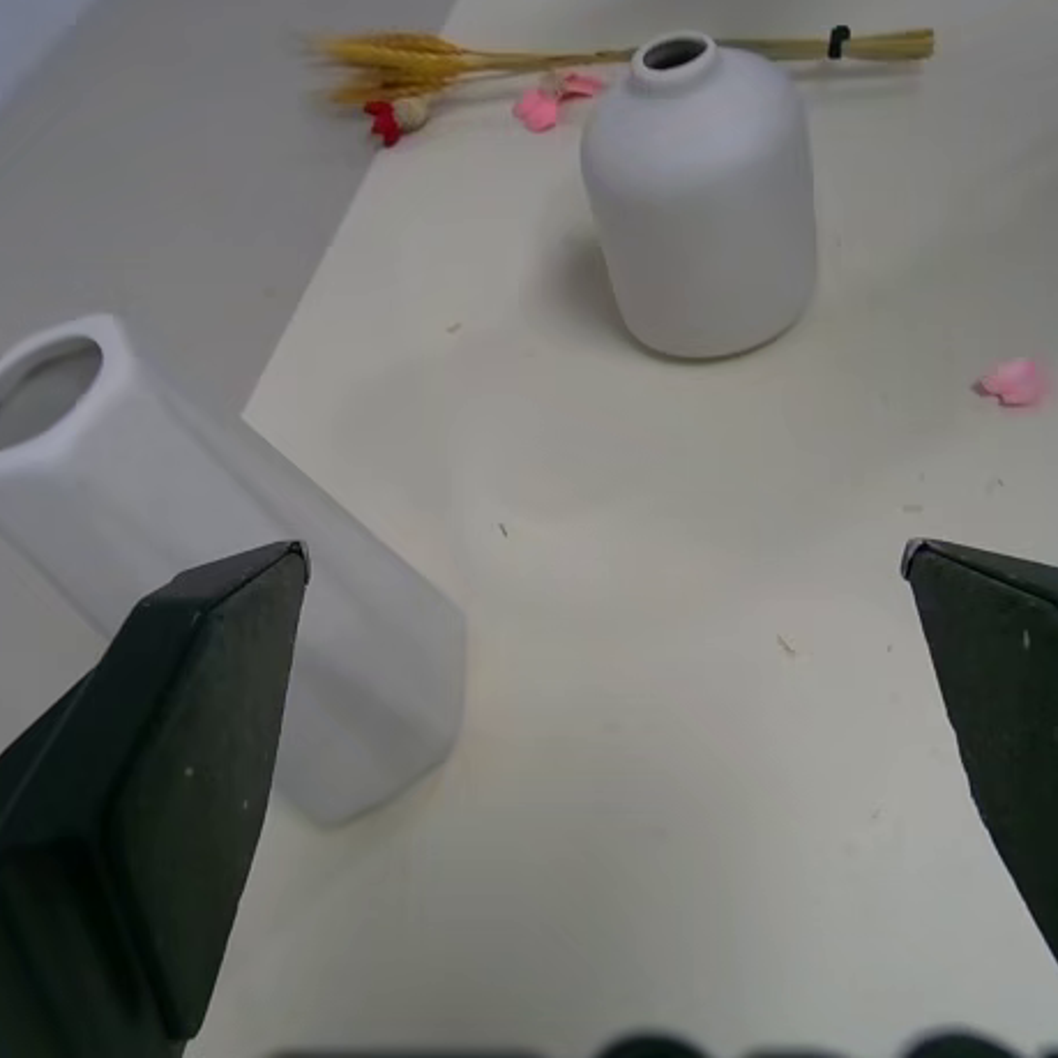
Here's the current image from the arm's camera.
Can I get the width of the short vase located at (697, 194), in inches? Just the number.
2.8
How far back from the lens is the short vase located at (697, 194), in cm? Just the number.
26.8
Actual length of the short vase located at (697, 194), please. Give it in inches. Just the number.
4.0
